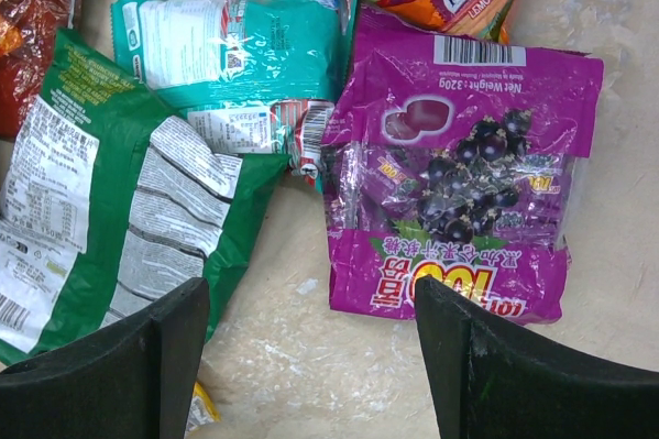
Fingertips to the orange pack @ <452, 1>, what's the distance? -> roughly 20.6 centimetres
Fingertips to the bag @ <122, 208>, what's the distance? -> roughly 17.4 centimetres
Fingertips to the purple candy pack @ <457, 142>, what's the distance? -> roughly 13.6 centimetres
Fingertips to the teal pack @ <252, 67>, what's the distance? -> roughly 16.9 centimetres
